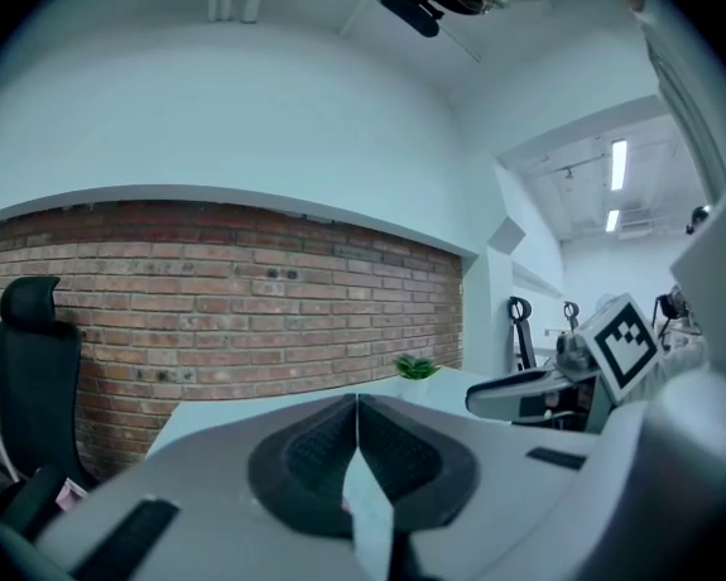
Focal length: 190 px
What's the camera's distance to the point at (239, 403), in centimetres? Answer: 49.1 centimetres
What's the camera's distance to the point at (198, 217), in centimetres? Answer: 50.6 centimetres
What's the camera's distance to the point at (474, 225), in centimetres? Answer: 111.8 centimetres
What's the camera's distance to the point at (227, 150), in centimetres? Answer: 45.0 centimetres
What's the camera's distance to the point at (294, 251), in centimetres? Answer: 67.2 centimetres
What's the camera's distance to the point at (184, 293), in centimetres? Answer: 47.2 centimetres
